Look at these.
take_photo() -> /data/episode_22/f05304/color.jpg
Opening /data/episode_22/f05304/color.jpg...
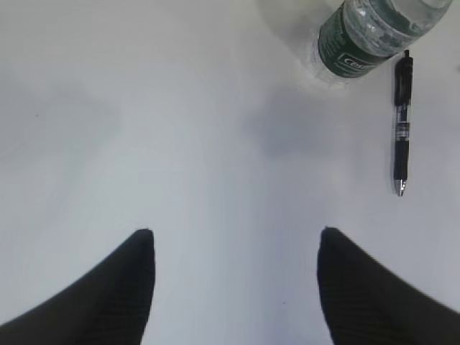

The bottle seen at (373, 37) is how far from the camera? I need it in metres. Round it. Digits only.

0.26

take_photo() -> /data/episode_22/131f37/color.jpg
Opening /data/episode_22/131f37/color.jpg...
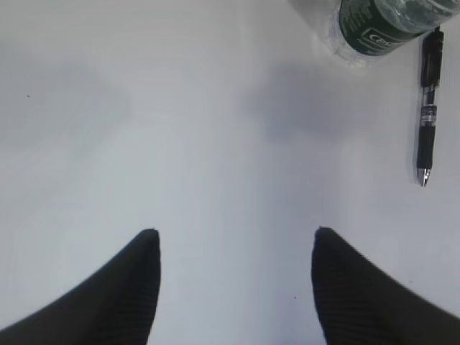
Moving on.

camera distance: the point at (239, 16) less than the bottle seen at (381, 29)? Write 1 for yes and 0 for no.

0

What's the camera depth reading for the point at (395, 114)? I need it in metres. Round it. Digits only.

0.32

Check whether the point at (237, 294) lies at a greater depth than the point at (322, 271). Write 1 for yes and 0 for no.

1

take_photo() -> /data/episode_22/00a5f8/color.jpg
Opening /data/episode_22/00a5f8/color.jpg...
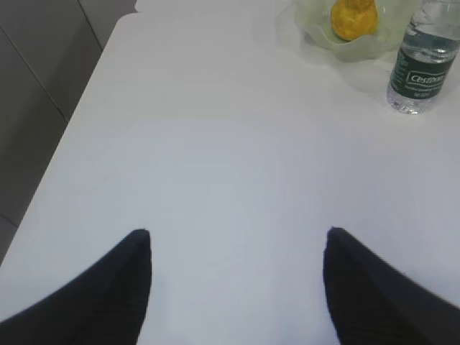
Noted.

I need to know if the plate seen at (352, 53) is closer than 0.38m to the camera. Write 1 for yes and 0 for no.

0

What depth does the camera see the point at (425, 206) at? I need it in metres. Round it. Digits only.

0.38

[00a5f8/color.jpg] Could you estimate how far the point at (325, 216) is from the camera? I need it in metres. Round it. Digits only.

0.38

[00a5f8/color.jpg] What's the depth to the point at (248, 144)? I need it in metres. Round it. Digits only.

0.45

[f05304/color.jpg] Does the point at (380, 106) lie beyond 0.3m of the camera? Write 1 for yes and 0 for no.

1

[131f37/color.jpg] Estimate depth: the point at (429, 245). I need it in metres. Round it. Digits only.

0.33

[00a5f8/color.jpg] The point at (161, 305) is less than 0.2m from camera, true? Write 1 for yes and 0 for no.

0

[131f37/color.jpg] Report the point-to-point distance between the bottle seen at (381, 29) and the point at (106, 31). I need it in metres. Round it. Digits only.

0.21

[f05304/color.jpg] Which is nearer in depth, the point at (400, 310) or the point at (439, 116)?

point at (400, 310)

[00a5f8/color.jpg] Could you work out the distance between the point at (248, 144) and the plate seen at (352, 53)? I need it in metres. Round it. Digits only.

0.22

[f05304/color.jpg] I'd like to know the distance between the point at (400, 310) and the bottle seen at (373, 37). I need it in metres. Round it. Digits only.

0.23

